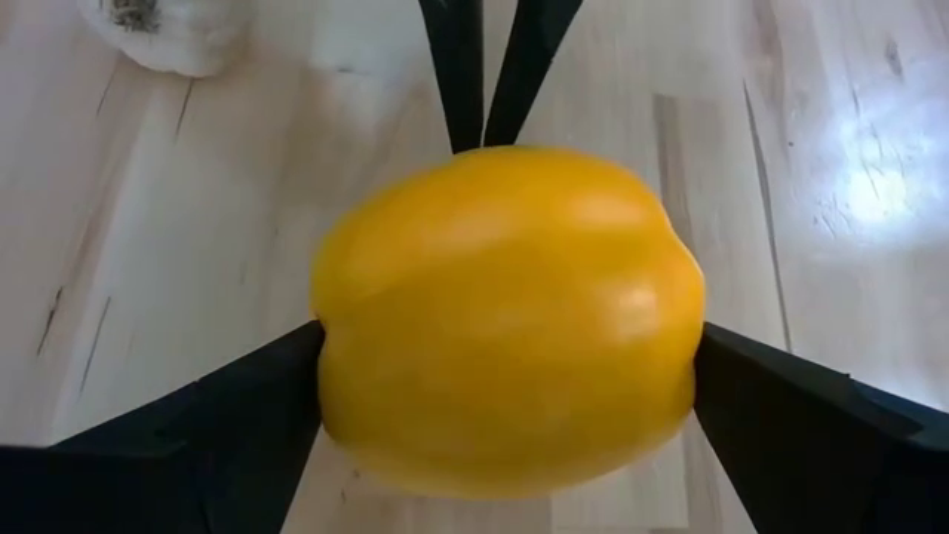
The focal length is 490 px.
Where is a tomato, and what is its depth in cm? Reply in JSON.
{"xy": [509, 303], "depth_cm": 8.3}
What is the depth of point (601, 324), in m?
0.083
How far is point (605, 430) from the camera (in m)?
0.085
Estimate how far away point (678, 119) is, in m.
0.191
